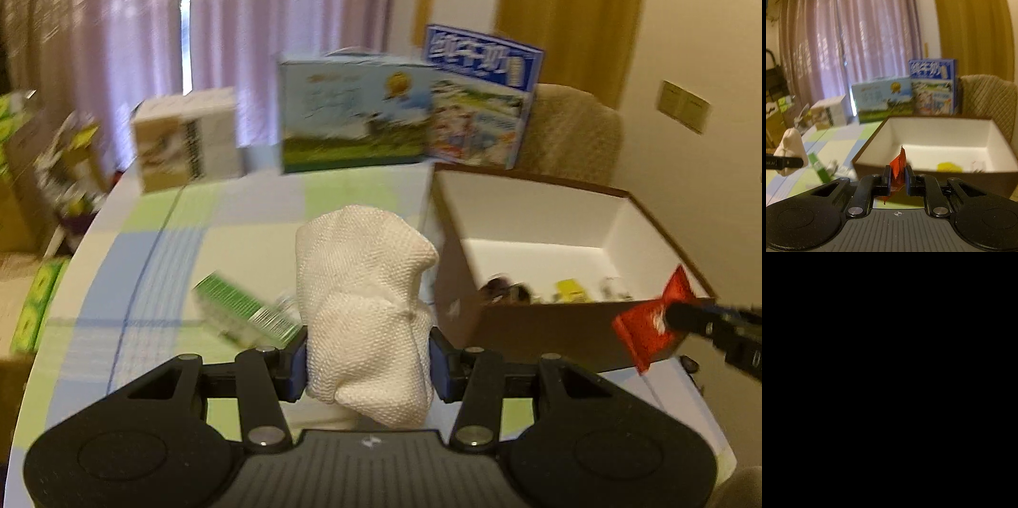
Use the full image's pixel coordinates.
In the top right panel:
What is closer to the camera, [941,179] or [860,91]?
[941,179]

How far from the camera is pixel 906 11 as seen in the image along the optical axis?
3.851 ft

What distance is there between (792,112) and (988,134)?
1.541 m

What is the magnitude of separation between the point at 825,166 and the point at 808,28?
179.7 cm

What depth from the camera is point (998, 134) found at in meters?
0.318

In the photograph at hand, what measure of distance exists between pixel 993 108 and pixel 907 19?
122.0cm

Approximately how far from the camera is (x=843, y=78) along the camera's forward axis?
5.181 feet

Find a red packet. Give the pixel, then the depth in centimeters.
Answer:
(898, 170), 11.5 centimeters

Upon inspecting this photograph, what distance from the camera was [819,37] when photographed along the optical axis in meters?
1.356

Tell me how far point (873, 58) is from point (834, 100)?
98.7cm

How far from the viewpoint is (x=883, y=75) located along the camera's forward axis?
1590 mm

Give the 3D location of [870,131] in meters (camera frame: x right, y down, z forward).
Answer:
(-0.098, 0.023, 0.652)

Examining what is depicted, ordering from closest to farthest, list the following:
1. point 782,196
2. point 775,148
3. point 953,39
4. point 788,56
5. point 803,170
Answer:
point 782,196
point 803,170
point 953,39
point 775,148
point 788,56

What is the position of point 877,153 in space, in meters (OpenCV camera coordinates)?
(-0.040, 0.076, 0.400)

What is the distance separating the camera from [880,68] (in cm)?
156.5

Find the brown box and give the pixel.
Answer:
(938, 177)

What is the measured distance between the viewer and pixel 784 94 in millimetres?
1645

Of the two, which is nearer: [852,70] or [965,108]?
[965,108]

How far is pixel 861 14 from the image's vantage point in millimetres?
1249
